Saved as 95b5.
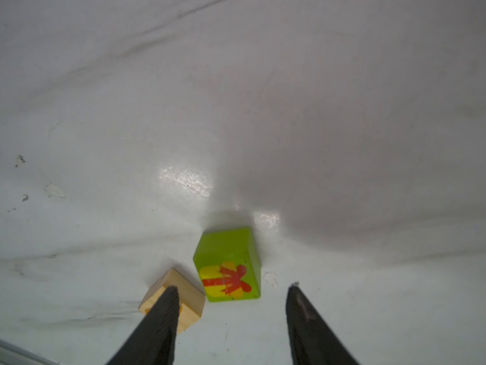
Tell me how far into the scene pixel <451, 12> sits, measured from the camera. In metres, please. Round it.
0.08

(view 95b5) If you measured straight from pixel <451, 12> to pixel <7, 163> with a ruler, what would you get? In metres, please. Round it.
0.22

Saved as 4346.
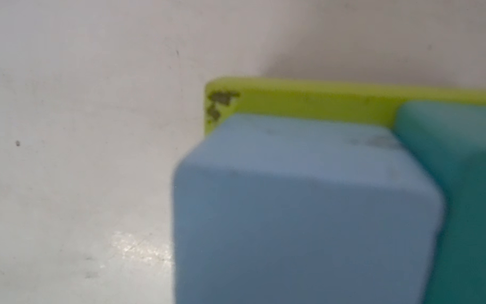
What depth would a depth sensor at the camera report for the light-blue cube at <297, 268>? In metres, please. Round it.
0.04

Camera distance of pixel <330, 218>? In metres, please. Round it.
0.04

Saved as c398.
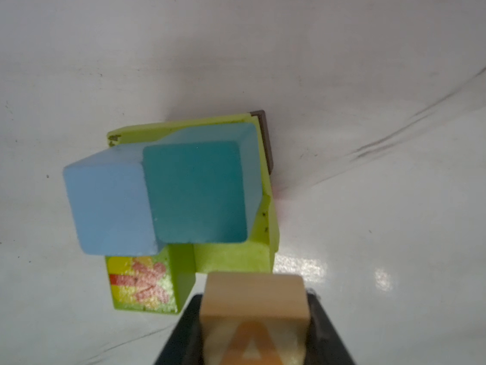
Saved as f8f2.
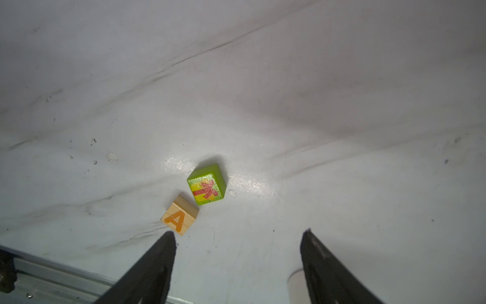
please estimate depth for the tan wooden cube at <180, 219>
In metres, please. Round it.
0.18

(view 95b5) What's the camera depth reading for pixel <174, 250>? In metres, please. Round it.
0.13

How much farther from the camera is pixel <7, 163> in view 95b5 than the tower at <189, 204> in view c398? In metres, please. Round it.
0.03

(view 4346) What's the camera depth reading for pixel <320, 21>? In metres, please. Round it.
0.10

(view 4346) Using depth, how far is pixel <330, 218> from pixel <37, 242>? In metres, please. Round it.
0.14

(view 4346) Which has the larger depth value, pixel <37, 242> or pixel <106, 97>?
pixel <37, 242>

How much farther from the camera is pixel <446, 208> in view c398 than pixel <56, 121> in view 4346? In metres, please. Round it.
0.02

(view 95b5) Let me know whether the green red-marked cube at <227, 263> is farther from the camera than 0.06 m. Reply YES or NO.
YES

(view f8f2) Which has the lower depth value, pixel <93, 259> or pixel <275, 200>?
pixel <275, 200>

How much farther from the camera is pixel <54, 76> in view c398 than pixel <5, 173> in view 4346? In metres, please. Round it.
0.03

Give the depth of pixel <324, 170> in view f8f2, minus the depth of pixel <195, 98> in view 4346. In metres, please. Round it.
0.05

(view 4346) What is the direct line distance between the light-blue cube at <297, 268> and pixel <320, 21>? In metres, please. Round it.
0.08

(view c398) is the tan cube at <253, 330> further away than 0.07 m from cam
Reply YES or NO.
YES

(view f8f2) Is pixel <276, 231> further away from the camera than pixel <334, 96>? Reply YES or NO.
YES

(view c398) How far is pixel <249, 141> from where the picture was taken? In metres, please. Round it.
0.09

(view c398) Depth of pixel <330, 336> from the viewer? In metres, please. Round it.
0.08

